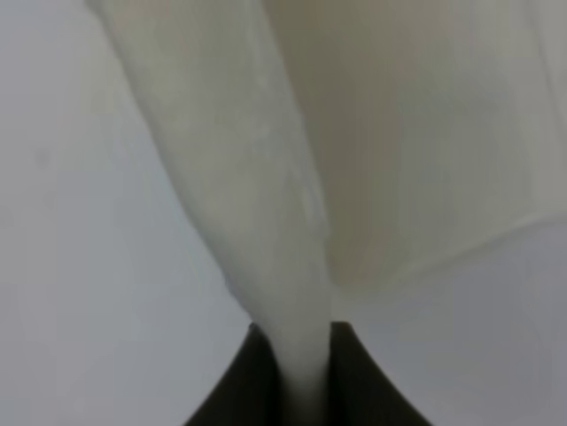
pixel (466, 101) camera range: 19.5 cm
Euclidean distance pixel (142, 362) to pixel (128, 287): 3.5 cm
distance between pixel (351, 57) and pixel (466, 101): 4.5 cm
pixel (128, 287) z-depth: 22.2 cm
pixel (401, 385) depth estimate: 23.1 cm
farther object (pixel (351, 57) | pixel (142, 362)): pixel (142, 362)
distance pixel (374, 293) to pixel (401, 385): 4.7 cm
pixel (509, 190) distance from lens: 20.4 cm
